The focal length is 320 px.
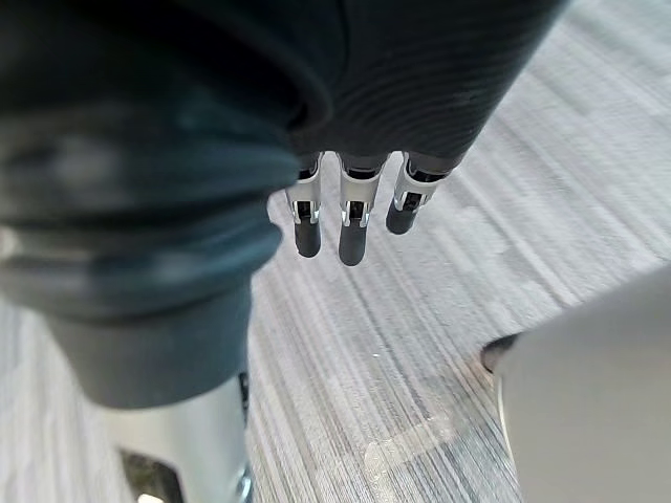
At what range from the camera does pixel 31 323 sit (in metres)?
1.00

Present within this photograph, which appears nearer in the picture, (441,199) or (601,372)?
(601,372)

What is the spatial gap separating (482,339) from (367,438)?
24.8 cm

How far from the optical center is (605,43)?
534 millimetres

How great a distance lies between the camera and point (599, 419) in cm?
17.5

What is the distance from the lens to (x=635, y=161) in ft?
1.54

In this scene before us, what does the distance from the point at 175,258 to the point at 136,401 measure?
0.069 feet

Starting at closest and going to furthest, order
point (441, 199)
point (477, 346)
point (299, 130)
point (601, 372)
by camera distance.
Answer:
point (299, 130) → point (601, 372) → point (477, 346) → point (441, 199)

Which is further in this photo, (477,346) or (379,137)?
(477,346)

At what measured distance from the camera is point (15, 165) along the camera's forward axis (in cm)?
3.4

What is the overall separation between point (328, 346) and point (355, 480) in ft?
0.71

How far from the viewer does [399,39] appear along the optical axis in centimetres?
5.0

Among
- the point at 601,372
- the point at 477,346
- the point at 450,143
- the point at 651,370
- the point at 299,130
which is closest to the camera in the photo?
the point at 299,130

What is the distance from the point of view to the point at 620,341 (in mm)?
175

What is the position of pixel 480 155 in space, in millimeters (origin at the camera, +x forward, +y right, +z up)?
(569, 280, 195)

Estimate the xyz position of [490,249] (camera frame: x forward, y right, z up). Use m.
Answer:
(0.523, 0.273, 0.022)

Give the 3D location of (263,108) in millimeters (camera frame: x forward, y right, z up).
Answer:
(50, -10, 25)

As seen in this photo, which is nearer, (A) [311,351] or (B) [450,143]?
(B) [450,143]

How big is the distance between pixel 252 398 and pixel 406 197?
58.9 cm

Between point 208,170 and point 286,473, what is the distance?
0.64 m

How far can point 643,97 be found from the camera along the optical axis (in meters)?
0.49

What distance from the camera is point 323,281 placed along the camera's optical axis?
0.62m

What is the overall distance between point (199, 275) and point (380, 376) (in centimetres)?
53.9
